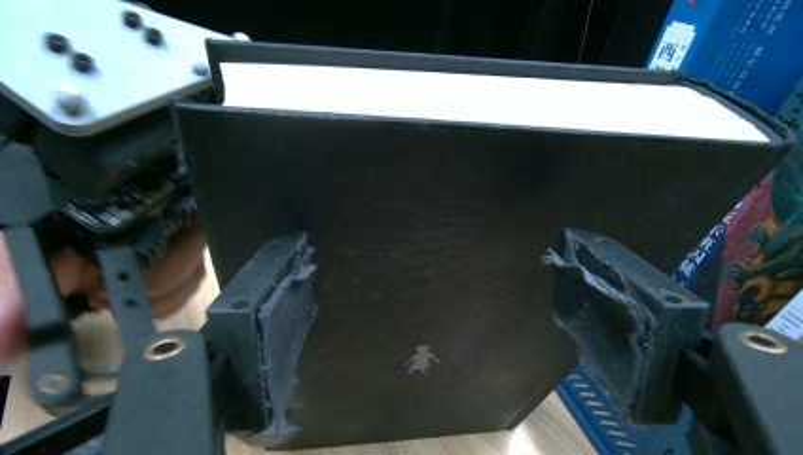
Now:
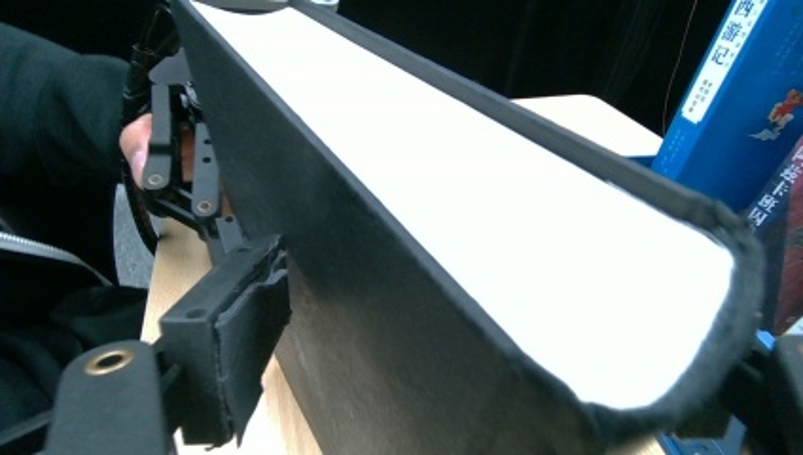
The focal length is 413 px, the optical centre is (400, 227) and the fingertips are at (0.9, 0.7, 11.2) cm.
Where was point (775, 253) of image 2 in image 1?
[711, 287]
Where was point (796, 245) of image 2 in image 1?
[728, 278]
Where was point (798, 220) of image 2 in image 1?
[731, 257]
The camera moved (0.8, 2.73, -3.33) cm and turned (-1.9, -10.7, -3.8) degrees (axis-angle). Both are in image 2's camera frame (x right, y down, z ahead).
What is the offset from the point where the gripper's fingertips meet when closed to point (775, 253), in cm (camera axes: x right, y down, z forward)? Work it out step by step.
In image 1: (711, 287)
Lens distortion: small
Without the rotation = (711, 287) rotated by (1.9, 10.7, 3.8) degrees = (846, 310)
Disparity in x = 846 - 775 = 71 px
Pixels from centre = 846 - 400 = 446 px
Depth = (focal length * move right - pixels from centre * move ahead) / disparity = (413 * 0.8 - 446 * (-3.33)) / 71 = (330.4 - (-1485.18)) / 71 = 1815.58 / 71 = 25.6 cm
Right of the camera ≈ 23.5 cm
Down from the camera ≈ 1.6 cm
Offset = (right, down, depth) - fingertips = (23.5, 1.6, 25.6) - (0.9, 0.7, 11.2) = (22.6, 0.9, 14.4) cm
Between the fingers? no
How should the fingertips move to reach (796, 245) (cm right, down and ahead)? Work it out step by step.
In image 1: (728, 278)
Lens distortion: small
Without the rotation = (728, 278) rotated by (1.9, 10.7, 3.8) degrees = (871, 301)
Disparity in x = 871 - 796 = 75 px
Pixels from centre = 871 - 400 = 471 px
Depth = (focal length * move right - pixels from centre * move ahead) / disparity = (413 * 0.8 - 471 * (-3.33)) / 75 = (330.4 - (-1568.43)) / 75 = 1898.83 / 75 = 25.3 cm
Right of the camera = (x - centre x) * depth / focal length = (796 - 400) * 25.3 / 413 = 24.3 cm
Down from the camera = (y - centre y) * depth / focal length = (245 - 227) * 25.3 / 413 = 1.1 cm
Offset = (right, down, depth) - fingertips = (24.3, 1.1, 25.3) - (0.9, 0.7, 11.2) = (23.4, 0.4, 14.1) cm
Between the fingers? no
